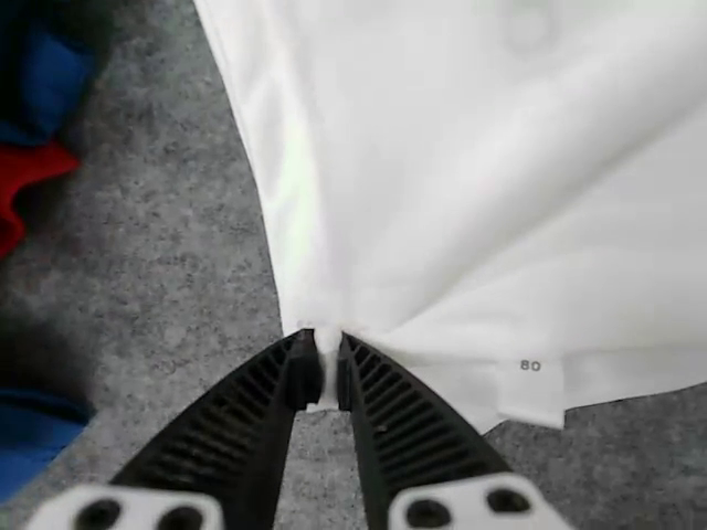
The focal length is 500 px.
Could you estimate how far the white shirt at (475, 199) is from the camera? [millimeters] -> 129
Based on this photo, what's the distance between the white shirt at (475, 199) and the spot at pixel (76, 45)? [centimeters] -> 10.8
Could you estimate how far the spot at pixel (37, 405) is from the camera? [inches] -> 5.9
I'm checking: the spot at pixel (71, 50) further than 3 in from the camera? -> Yes
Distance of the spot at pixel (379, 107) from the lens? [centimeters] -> 13.1
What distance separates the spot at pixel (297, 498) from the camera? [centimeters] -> 16.1
